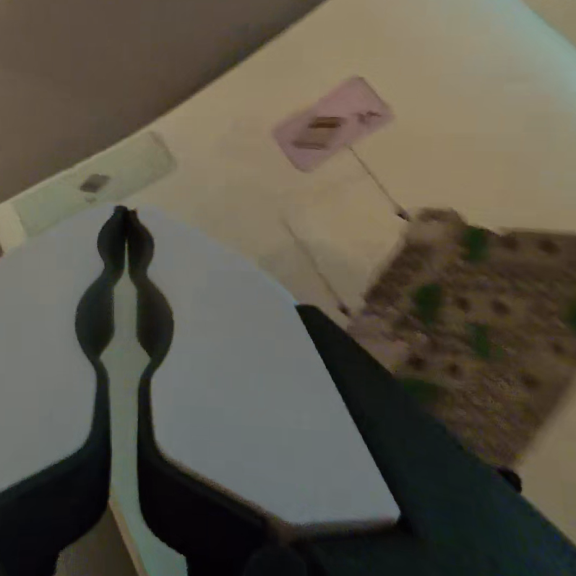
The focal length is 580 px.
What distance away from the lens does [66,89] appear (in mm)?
196

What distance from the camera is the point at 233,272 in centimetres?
10.4

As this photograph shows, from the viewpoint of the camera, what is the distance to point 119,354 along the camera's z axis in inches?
6.66

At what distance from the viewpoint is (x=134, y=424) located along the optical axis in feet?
0.536

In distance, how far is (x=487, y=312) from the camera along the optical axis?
17.2 centimetres

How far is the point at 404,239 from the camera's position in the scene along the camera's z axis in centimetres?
17.8
